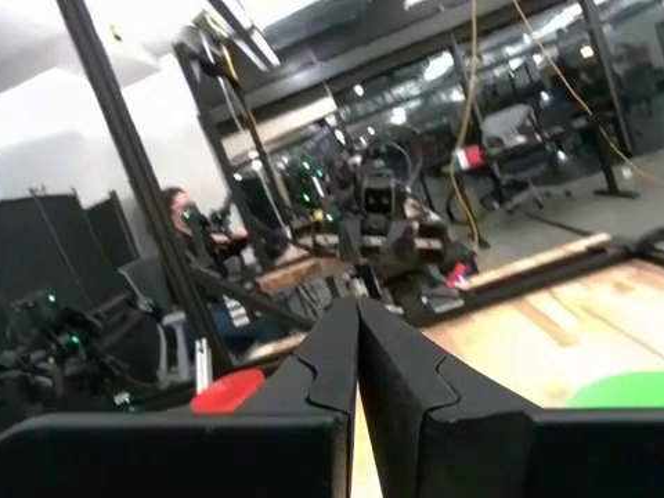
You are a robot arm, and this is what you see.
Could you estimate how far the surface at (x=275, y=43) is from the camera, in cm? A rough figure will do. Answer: 390
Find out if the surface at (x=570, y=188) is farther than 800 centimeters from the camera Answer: no
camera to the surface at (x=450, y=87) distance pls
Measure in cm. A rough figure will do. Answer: 407
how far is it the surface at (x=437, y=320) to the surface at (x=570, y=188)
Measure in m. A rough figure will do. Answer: 4.31
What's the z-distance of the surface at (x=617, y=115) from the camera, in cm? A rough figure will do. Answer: 403
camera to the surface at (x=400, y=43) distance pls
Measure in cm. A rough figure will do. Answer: 399
